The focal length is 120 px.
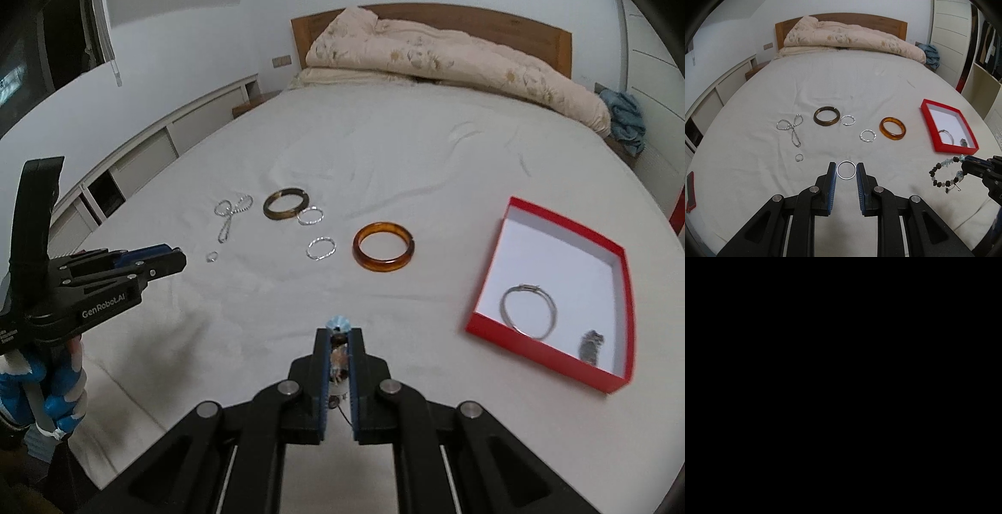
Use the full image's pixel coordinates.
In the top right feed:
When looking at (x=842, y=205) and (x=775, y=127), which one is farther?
(x=775, y=127)

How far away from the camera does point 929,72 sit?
0.814 meters

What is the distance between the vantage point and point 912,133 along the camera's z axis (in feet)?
1.012

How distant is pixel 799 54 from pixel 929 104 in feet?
4.184

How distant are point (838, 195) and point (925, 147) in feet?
0.815

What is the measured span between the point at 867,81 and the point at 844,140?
35.7 centimetres

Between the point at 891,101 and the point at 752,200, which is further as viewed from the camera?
the point at 891,101

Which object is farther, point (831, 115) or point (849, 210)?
point (831, 115)

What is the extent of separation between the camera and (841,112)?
0.359m

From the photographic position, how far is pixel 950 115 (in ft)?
1.204

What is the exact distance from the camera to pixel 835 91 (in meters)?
0.445

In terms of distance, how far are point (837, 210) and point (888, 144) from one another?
18.9 centimetres

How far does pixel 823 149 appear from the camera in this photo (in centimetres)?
27.4

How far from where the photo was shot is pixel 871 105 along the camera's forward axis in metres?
0.385

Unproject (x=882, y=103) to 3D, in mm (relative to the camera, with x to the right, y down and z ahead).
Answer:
(128, -109, 399)

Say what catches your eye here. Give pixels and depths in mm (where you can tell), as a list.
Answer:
- plain silver ring [846, 162]
- white bed [843, 83]: 494 mm
- dark brown bangle [826, 116]
- red phone [690, 191]
- amber bangle [892, 128]
- folded beige duvet [849, 39]: 960 mm

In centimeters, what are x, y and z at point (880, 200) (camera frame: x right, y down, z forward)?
(2.3, 4.3, 7.0)

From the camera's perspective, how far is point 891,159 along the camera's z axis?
10.09 inches
